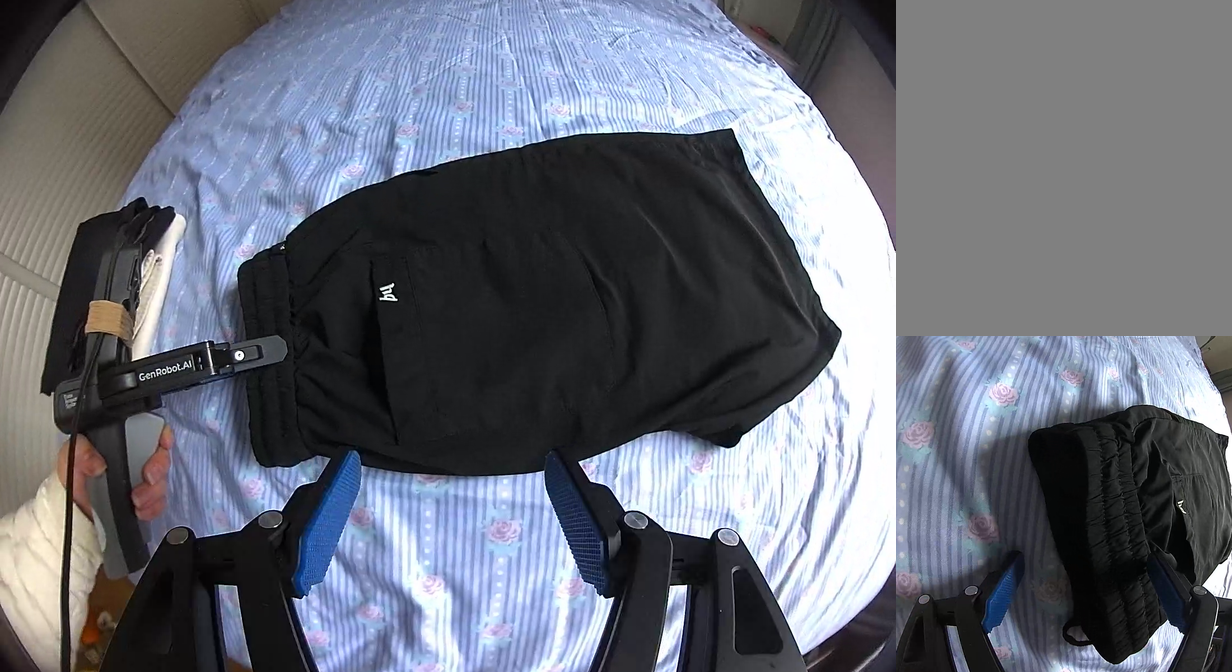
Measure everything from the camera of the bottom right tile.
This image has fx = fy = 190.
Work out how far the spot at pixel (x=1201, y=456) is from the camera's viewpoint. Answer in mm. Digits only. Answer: 214
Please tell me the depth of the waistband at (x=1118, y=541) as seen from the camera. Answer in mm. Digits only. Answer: 95
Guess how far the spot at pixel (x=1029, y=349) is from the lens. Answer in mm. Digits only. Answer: 114
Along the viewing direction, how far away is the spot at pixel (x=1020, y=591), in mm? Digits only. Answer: 101
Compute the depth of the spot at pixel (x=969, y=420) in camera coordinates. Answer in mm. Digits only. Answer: 92
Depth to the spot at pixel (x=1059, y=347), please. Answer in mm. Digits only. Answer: 128
